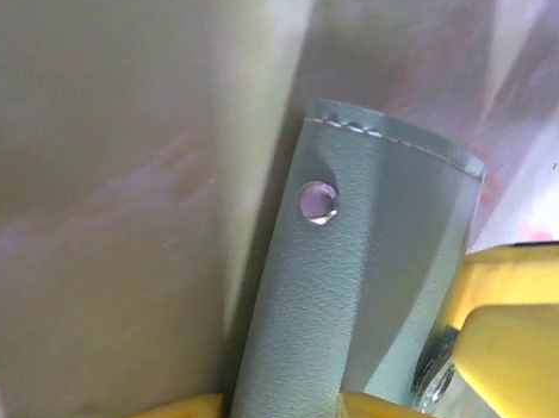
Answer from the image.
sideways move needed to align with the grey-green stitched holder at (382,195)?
17 millimeters right.
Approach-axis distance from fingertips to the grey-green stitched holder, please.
About 6 millimeters.
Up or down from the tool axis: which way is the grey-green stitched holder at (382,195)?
Up.
